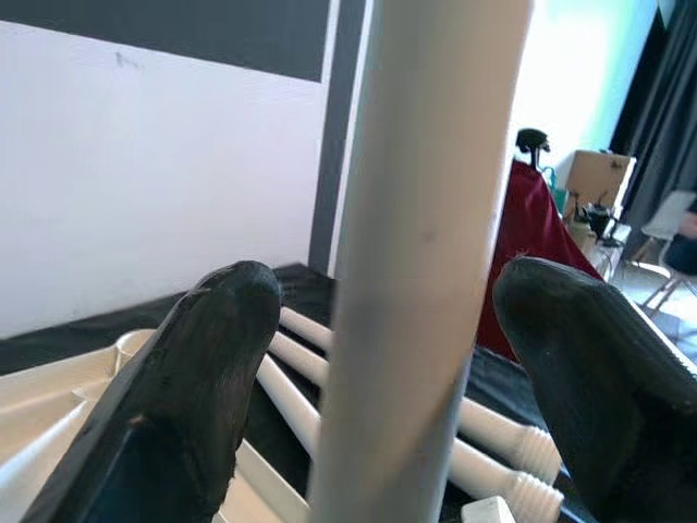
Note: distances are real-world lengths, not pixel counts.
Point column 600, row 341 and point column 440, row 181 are 4 cm apart.
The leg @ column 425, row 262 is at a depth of 9 cm.
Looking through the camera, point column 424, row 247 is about 9 cm away.
